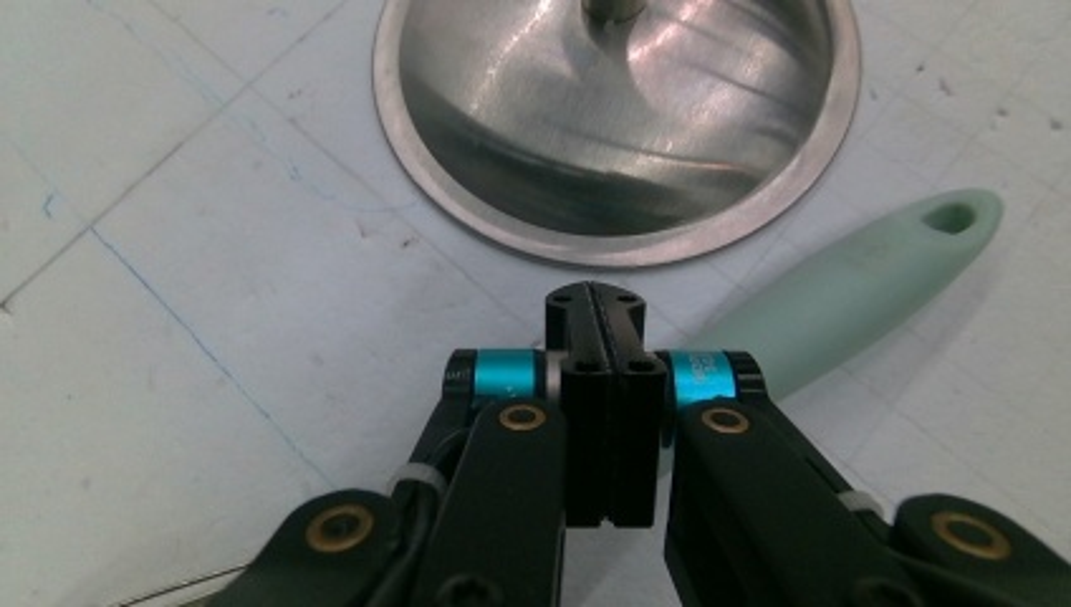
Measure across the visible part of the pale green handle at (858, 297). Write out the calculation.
Real size ≈ 2.5 cm
Opposite edges: (826, 249), (883, 335)
Size in pixels = √((883 − 826)² + (335 − 249)²) = 103 px
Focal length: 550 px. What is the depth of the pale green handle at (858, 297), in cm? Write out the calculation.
Distance from the camera = focal length × real size / size in pixels = 550 × 2.5 / 103 = 13.3 cm
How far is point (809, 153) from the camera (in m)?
0.153
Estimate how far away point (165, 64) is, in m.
0.180
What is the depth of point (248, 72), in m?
0.177
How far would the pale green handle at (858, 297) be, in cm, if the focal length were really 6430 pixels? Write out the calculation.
Distance from the camera = focal length × real size / size in pixels = 6430 × 2.5 / 103 = 156.1 cm
